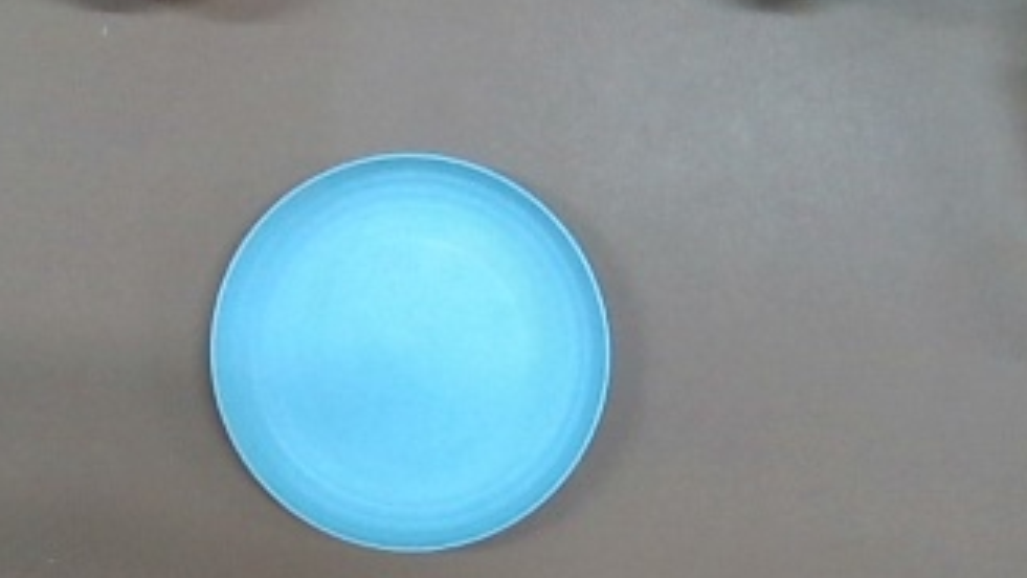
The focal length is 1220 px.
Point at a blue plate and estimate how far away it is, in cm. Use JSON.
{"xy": [412, 328], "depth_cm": 62.1}
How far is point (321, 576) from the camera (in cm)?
65.0
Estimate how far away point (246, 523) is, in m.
0.647
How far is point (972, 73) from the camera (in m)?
0.589
